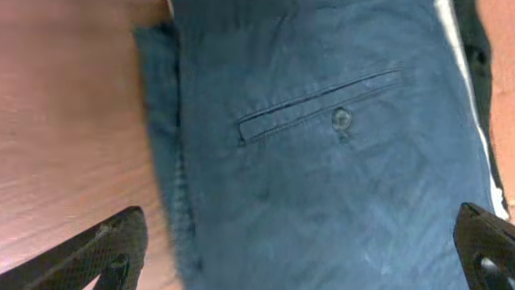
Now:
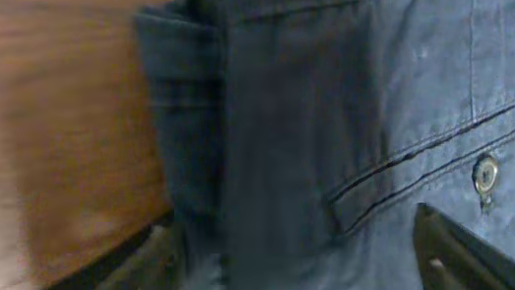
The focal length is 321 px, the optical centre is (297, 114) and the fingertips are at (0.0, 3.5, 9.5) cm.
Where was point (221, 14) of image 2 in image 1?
[175, 31]
